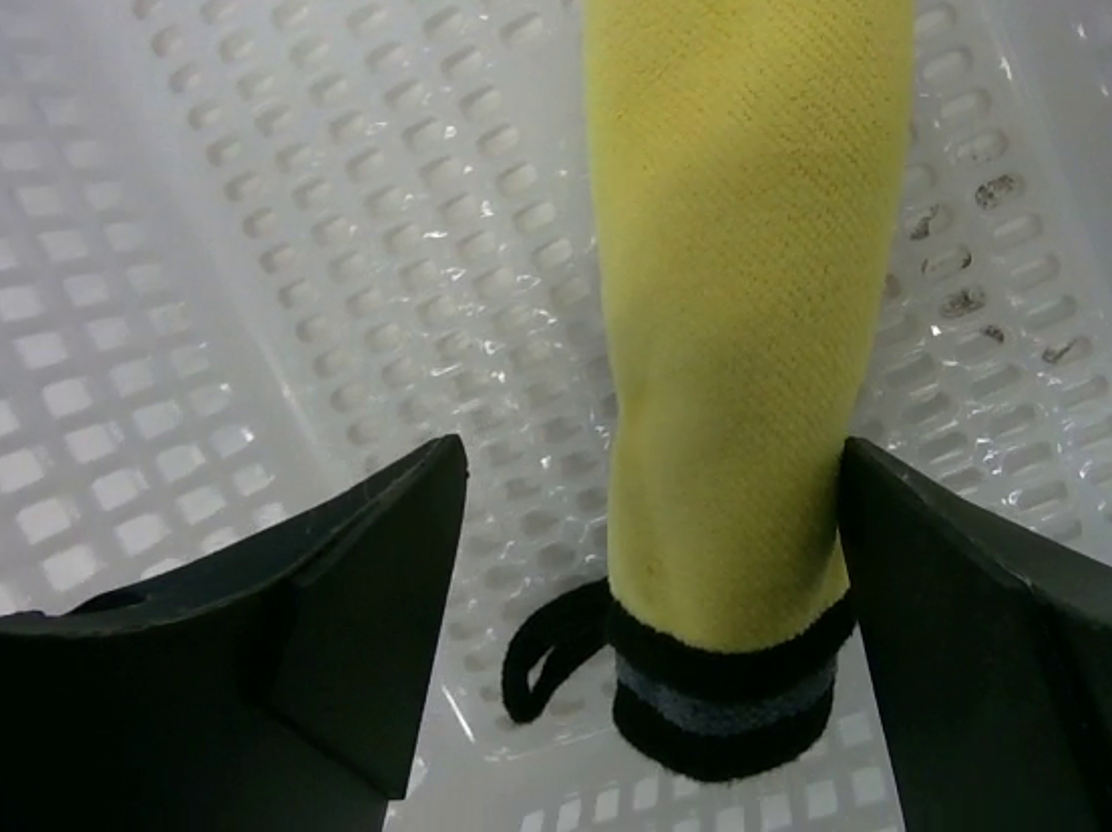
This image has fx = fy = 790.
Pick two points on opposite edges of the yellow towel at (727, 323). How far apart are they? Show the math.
Physical span ≈ 4.7 cm
Edges: (606, 323), (873, 323)
Span in the image = 873 − 606 = 267 px
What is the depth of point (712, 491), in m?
0.135
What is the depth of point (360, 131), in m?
0.186
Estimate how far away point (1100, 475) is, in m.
0.174
